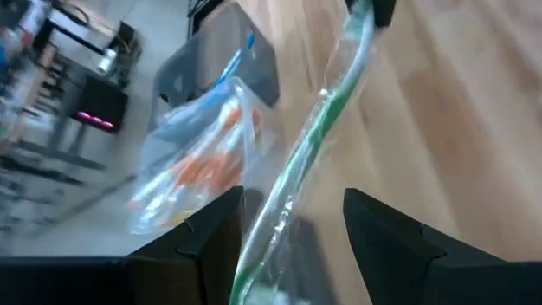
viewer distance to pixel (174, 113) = 0.42 m.
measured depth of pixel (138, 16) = 4.29 m.
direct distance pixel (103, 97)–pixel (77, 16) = 1.54 m.
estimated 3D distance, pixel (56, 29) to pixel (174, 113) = 4.19 m.
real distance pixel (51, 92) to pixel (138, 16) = 1.90 m.
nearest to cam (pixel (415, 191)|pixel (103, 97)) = Pixel (415, 191).
